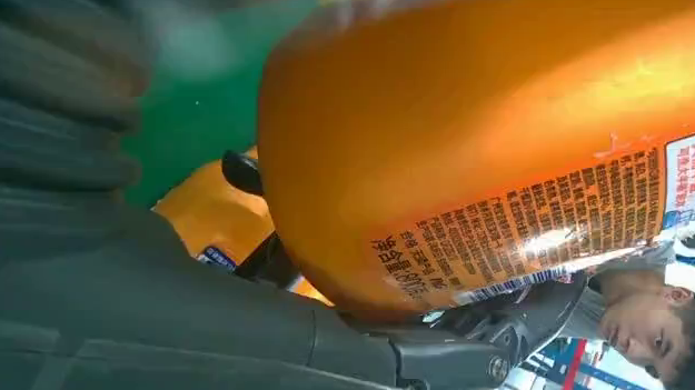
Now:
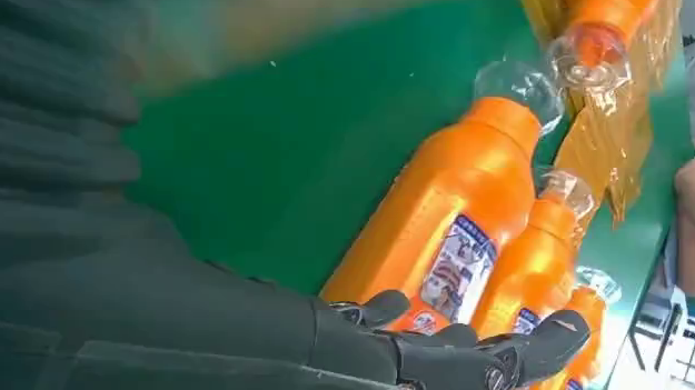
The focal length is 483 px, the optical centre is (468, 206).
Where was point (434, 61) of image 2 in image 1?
[228, 94]
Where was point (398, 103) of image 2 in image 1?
[179, 130]
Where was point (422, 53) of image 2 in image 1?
[214, 86]
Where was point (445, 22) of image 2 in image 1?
[246, 60]
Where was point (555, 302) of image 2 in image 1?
hidden
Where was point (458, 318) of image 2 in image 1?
hidden
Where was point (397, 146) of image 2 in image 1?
[173, 170]
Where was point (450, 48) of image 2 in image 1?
[250, 84]
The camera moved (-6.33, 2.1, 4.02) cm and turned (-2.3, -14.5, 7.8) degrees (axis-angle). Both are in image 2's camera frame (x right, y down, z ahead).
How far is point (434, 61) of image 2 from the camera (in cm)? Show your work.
Same point in image 1: (228, 94)
Lens distortion: small
With the camera's turn undone = (228, 94) rotated by (2.3, 14.5, -7.8) degrees = (352, 107)
Disparity in x = 352 - 434 = -82 px
Pixels from centre = 352 - 468 = -116 px
Depth = (focal length × move right - pixels from centre × move ahead) / disparity = (483 × (-6.33) - (-116) × 4.02) / (-82) = (-3057.39 - (-466.32)) / (-82) = -2591.07 / (-82) = 31.6 cm
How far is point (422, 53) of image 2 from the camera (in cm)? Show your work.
Same point in image 1: (214, 86)
Lens distortion: small
With the camera's turn undone = (214, 86) rotated by (2.3, 14.5, -7.8) degrees = (339, 102)
Disparity in x = 339 - 422 = -83 px
Pixels from centre = 339 - 468 = -129 px
Depth = (focal length × move right - pixels from centre × move ahead) / disparity = (483 × (-6.33) - (-129) × 4.02) / (-83) = (-3057.39 - (-518.58)) / (-83) = -2538.81 / (-83) = 30.6 cm
